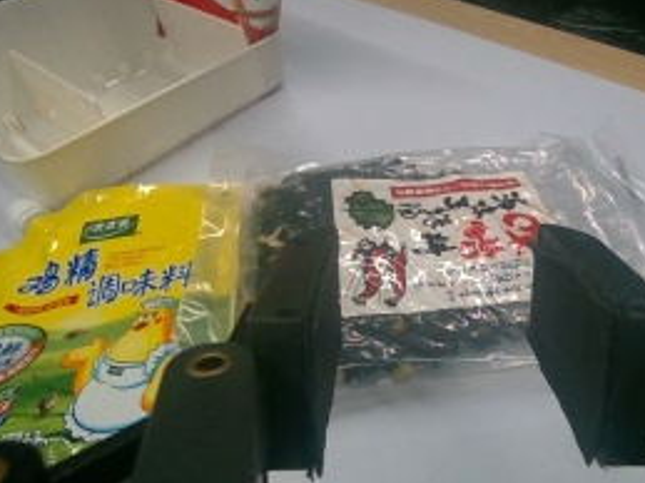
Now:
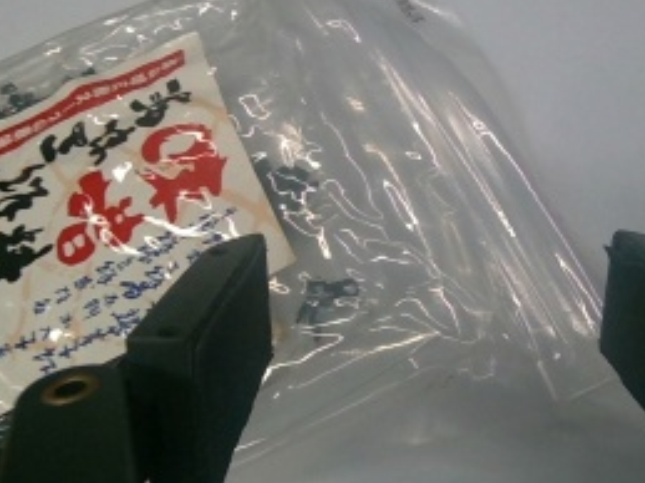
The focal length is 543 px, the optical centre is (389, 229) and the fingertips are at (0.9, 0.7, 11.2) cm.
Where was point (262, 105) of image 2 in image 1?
[565, 218]
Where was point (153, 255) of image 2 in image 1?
[508, 267]
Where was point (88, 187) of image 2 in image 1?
[475, 227]
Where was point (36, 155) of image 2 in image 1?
[441, 204]
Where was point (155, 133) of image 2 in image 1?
[510, 213]
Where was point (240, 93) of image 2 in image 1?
[554, 209]
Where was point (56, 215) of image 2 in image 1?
[457, 234]
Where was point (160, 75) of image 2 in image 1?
[507, 187]
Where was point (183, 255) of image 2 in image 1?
[523, 271]
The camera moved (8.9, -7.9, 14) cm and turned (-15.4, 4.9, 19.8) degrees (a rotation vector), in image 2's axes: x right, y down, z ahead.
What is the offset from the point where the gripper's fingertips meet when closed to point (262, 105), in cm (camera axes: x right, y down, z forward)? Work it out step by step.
Match in image 1: (565, 218)
Lens distortion: small
Corrected for the turn = (565, 218) rotated by (15.4, -4.9, -19.8) degrees = (484, 18)
Parallax in x = 484 − 262 = 222 px
Pixels from centre = 484 − 389 = 95 px
Depth = (focal length × move right − pixels from centre × move ahead) ÷ parallax = (543 × 8.9 − 95 × 14) ÷ 222 = (4832.7 − 1330) ÷ 222 = 3502.7 ÷ 222 = 15.8 cm
Right of the camera = (x − centre x) × depth ÷ focal length = (262 − 389) × 15.8 ÷ 543 = -3.7 cm
Down from the camera = (y − centre y) × depth ÷ focal length = (105 − 229) × 15.8 ÷ 543 = -3.6 cm
Offset = (right, down, depth) − fingertips = (-3.7, -3.6, 15.8) − (0.9, 0.7, 11.2) = (-4.6, -4.3, 4.6) cm
If I closed now, would that point be between the fingertips? no
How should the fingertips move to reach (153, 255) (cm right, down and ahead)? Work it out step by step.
Match in image 1: (508, 267)
Lens distortion: small
Corrected for the turn = (508, 267) rotated by (15.4, -4.9, -19.8) degrees = (444, 87)
Parallax in x = 444 − 153 = 291 px
Pixels from centre = 444 − 389 = 55 px
Depth = (focal length × move right − pixels from centre × move ahead) ÷ parallax = (543 × 8.9 − 55 × 14) ÷ 291 = (4832.7 − 770) ÷ 291 = 4062.7 ÷ 291 = 14.0 cm
Right of the camera = (x − centre x) × depth ÷ focal length = (153 − 389) × 14.0 ÷ 543 = -6.1 cm
Down from the camera = (y − centre y) × depth ÷ focal length = (255 − 229) × 14.0 ÷ 543 = 0.7 cm
Offset = (right, down, depth) − fingertips = (-6.1, 0.7, 14.0) − (0.9, 0.7, 11.2) = (-7.0, 0.0, 2.8) cm
If I closed now, would that point be between the fingertips? no
